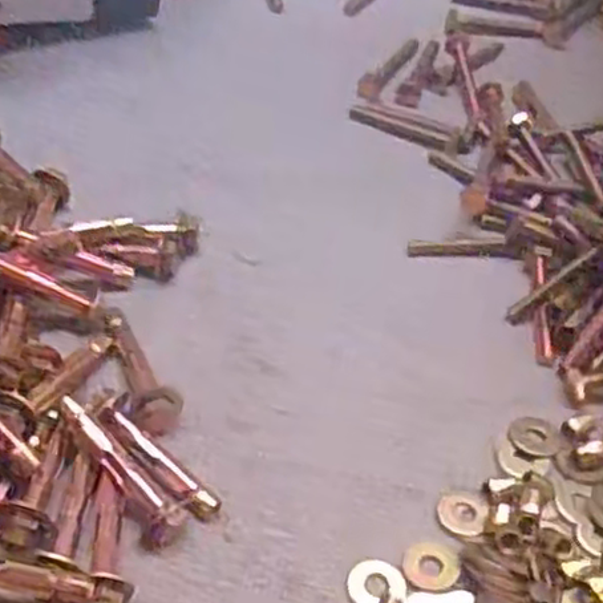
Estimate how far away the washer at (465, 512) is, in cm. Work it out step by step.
Edges: (435, 515), (488, 515)
Real size ≈ 2.0 cm
Size in pixels = 488 − 435 = 53 px
Focal length ≈ 900 px
Distance from the camera = focal length × real size ÷ size in pixels = 900 × 2.0 ÷ 53 = 34.0 cm
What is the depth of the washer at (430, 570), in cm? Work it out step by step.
Edges: (400, 567), (460, 568)
Real size ≈ 2.2 cm
Size in pixels = √((460 − 400)² + (568 − 567)²) = 60 px
Distance from the camera = focal length × real size ÷ size in pixels = 900 × 2.2 ÷ 60 = 33.0 cm
